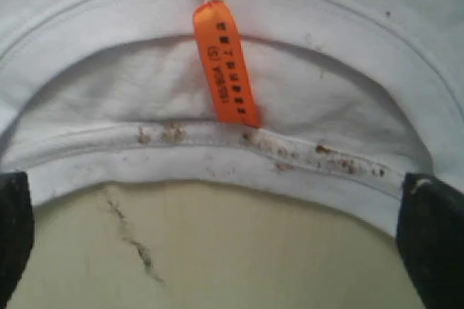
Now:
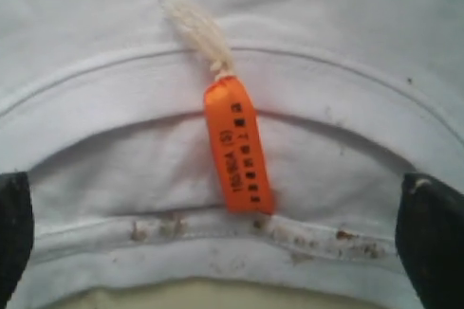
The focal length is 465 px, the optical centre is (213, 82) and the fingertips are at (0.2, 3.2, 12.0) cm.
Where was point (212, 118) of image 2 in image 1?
[200, 35]
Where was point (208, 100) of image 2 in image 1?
[196, 19]
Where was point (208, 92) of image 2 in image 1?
[197, 12]
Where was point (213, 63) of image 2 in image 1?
out of view
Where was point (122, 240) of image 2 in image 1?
[131, 142]
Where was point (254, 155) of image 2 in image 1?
[239, 71]
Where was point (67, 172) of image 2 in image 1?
[84, 81]
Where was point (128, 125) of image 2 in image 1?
[134, 43]
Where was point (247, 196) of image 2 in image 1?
[234, 108]
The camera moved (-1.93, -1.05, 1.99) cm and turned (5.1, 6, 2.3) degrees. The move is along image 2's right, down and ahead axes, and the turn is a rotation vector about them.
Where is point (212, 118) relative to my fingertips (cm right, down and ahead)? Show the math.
Same point in image 1: (200, 35)
Lens distortion: small
Without the rotation = (200, 35) rotated by (-5.1, -6, -2.3) degrees = (150, 78)
Disparity in x = 150 − 212 = -62 px
Pixels from centre = 150 − 213 = -63 px
Depth = (focal length × move right − pixels from centre × move ahead) / disparity = (465 × (-1.93) − (-63) × 1.99) / (-62) = (-897.45 − (-125.37)) / (-62) = -772.08 / (-62) = 12.5 cm
Right of the camera = (x − centre x) × depth / focal length = (212 − 213) × 12.5 / 465 = 0.0 cm
Down from the camera = (y − centre y) × depth / focal length = (118 − 82) × 12.5 / 465 = 1.0 cm
Offset = (right, down, depth) − fingertips = (0.0, 1.0, 12.5) − (0.2, 3.2, 12.0) = (-0.2, -2.2, 0.5) cm
If I closed now, would that point be between the fingertips? no
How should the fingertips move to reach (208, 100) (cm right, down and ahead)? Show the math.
Same point in image 1: (196, 19)
Lens distortion: small
Without the rotation = (196, 19) rotated by (-5.1, -6, -2.3) degrees = (145, 62)
Disparity in x = 145 − 208 = -63 px
Pixels from centre = 145 − 213 = -68 px
Depth = (focal length × move right − pixels from centre × move ahead) / disparity = (465 × (-1.93) − (-68) × 1.99) / (-63) = (-897.45 − (-135.32)) / (-63) = -762.13 / (-63) = 12.1 cm
Right of the camera = (x − centre x) × depth / focal length = (208 − 213) × 12.1 / 465 = -0.1 cm
Down from the camera = (y − centre y) × depth / focal length = (100 − 82) × 12.1 / 465 = 0.5 cm
Offset = (right, down, depth) − fingertips = (-0.1, 0.5, 12.1) − (0.2, 3.2, 12.0) = (-0.3, -2.7, 0.1) cm
If I closed now, would that point be between the fingertips? no
